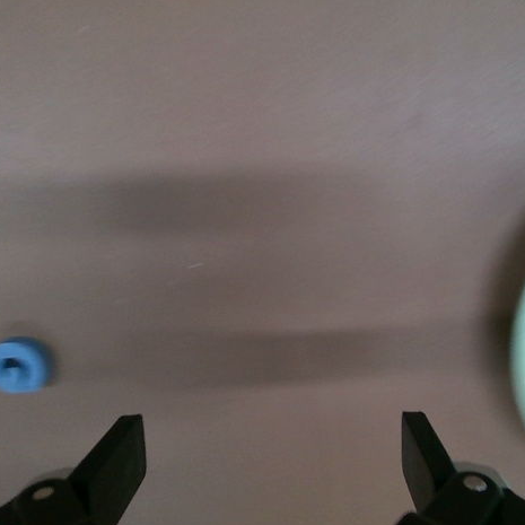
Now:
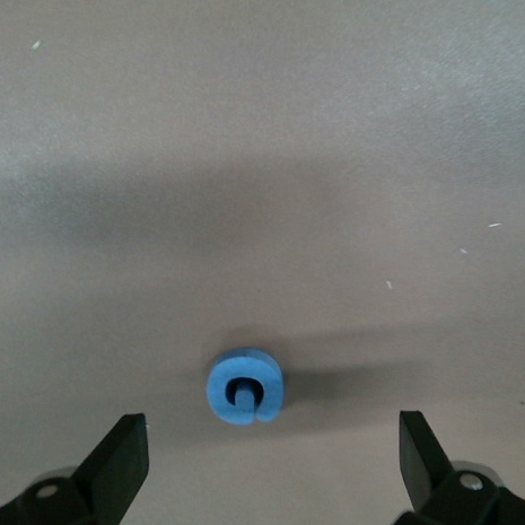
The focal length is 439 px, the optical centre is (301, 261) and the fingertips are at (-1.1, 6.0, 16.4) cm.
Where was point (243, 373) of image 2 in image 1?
[12, 354]
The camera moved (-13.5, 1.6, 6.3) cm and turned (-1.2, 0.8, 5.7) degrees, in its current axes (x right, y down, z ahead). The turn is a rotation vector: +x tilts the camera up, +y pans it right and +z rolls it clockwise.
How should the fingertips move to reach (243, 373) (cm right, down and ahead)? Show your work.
Same point in image 1: (12, 354)
Lens distortion: small
Without the rotation = (12, 354) rotated by (1.2, -0.8, -5.7) degrees = (15, 374)
Parallax in x = 15 - 243 = -228 px
Pixels from centre = 15 - 301 = -286 px
Depth = (focal length * move right - pixels from centre * move ahead) / parallax = (439 * (-13.5) - (-286) * 6.3) / (-228) = (-5926.5 - (-1801.8)) / (-228) = -4124.7 / (-228) = 18.1 cm
Right of the camera = (x - centre x) * depth / focal length = (243 - 301) * 18.1 / 439 = -2.4 cm
Down from the camera = (y - centre y) * depth / focal length = (373 - 261) * 18.1 / 439 = 4.6 cm
Offset = (right, down, depth) - fingertips = (-2.4, 4.6, 18.1) - (-1.1, 6.0, 16.4) = (-1.3, -1.4, 1.7) cm
Would the fingertips close on that exact spot? no
